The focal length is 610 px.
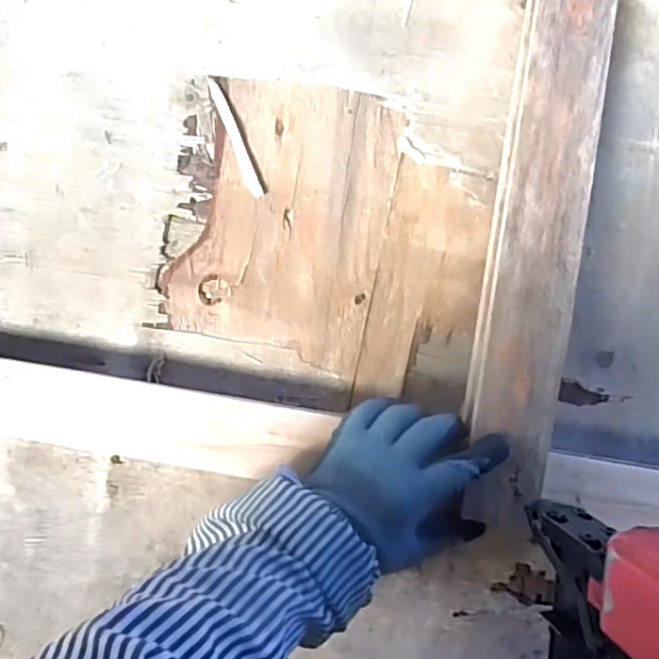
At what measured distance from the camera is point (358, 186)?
53.3 centimetres

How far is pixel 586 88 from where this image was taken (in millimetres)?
477

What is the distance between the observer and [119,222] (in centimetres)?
53.1

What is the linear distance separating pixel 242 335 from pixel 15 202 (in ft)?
0.766

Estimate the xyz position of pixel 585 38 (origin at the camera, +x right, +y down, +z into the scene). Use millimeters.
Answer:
(201, -229, 479)

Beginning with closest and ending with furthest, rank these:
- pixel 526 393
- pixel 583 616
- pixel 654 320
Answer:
pixel 583 616
pixel 526 393
pixel 654 320

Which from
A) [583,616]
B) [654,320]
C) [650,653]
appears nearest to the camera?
[650,653]

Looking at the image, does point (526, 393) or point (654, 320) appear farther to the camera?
point (654, 320)

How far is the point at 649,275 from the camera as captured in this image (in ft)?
1.708

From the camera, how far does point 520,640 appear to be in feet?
1.619

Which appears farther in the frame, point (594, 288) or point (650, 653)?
point (594, 288)

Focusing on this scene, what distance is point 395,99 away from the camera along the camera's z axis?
539mm

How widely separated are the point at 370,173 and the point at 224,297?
16.8 centimetres

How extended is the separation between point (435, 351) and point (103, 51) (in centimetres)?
39.9

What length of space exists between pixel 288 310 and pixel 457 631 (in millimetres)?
299

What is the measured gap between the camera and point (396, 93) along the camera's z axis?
0.541m

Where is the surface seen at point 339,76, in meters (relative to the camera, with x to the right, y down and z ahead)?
(0.009, -0.227, 0.543)

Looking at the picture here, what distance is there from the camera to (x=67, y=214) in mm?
531

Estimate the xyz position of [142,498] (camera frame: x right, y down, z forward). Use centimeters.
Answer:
(-15.9, 14.3, 51.2)

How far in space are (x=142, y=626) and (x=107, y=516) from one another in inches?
10.41

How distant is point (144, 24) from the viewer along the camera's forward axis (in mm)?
544

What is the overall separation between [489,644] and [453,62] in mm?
497
